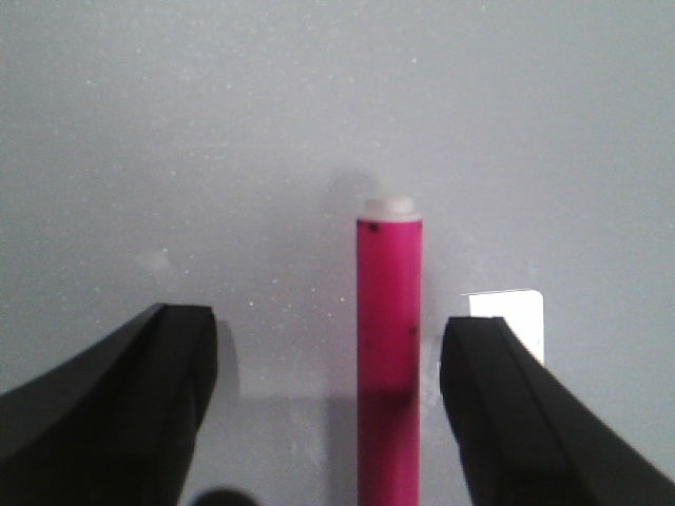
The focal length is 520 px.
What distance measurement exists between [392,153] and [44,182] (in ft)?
0.272

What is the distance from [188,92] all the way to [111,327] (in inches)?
2.35

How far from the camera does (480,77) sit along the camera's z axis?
131 millimetres

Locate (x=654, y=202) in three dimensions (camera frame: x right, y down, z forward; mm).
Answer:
(85, -7, 140)

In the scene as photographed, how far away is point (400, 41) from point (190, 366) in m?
0.089

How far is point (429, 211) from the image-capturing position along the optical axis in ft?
0.436

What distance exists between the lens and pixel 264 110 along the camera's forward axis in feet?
0.412

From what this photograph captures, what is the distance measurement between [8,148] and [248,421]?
8.7cm

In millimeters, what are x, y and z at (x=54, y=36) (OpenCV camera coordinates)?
(-64, -44, 118)

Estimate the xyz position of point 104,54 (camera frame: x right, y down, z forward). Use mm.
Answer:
(-54, -40, 120)

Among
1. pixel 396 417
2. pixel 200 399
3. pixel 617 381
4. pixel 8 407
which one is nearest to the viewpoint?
pixel 8 407

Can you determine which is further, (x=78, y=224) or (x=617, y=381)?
(x=617, y=381)

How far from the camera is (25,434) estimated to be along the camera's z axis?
6.6cm

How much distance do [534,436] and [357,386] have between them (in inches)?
2.55

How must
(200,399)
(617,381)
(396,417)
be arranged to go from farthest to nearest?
(617,381) → (396,417) → (200,399)

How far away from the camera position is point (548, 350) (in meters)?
0.141

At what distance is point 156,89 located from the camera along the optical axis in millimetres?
122

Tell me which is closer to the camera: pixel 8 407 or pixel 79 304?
pixel 8 407

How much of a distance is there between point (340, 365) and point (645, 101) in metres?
0.106

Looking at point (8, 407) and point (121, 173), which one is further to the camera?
point (121, 173)

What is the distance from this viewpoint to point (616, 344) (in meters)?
0.143

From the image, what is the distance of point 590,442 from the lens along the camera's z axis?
7.4 centimetres

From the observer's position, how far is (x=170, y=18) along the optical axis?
12.1cm
